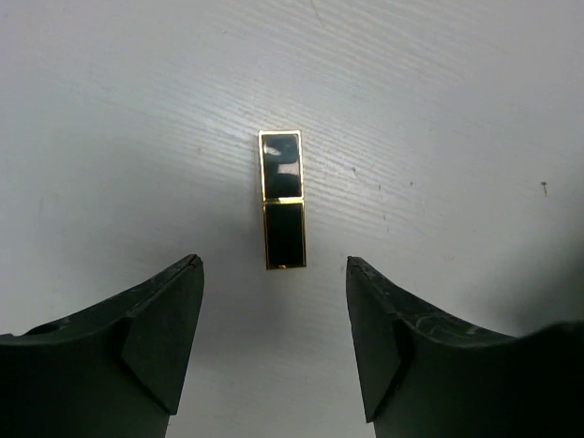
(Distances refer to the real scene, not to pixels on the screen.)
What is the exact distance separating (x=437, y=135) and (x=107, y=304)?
203 mm

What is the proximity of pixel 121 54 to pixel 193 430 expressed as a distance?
226 mm

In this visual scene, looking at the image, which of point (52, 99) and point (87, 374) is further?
point (52, 99)

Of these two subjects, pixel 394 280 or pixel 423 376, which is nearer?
pixel 423 376

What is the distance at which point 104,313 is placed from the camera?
8.5 centimetres

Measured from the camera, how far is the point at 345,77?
215mm

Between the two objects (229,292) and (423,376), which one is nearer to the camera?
(423,376)

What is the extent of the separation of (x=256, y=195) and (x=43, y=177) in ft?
0.391

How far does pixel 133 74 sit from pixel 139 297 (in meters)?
0.153

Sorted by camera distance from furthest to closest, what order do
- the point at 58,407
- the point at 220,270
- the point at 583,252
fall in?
the point at 583,252, the point at 220,270, the point at 58,407

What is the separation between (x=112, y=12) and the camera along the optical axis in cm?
19.7

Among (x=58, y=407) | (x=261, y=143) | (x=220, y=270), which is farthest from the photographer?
(x=220, y=270)

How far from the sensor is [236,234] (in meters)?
0.217

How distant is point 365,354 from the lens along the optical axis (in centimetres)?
11.1

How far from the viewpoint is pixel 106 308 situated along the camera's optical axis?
8.9 centimetres

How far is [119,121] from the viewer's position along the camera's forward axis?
8.02 inches

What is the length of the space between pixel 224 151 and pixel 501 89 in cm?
17.4

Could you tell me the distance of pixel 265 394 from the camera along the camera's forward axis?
0.753ft

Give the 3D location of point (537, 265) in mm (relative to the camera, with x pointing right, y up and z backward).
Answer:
(162, -31, -242)

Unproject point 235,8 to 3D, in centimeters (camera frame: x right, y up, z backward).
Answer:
(-3.1, 11.7, -20.5)

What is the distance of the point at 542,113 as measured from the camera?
0.232 metres

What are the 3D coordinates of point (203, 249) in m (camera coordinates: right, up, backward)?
(-0.052, -0.018, -0.216)

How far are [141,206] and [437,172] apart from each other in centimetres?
17.8
